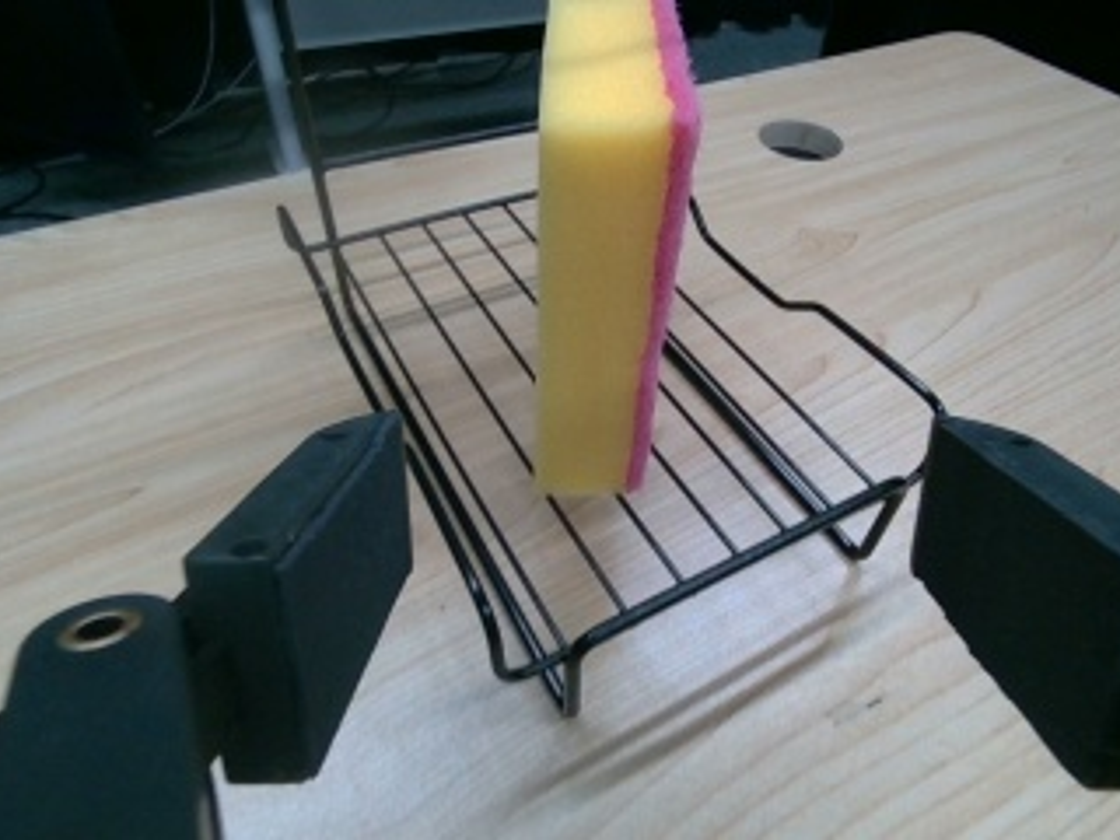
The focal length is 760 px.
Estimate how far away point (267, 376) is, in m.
0.287
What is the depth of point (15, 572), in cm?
22.5
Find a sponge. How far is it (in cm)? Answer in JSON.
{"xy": [621, 106], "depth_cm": 13.8}
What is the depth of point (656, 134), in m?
0.136
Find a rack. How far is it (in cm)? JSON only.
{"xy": [572, 565], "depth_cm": 23.9}
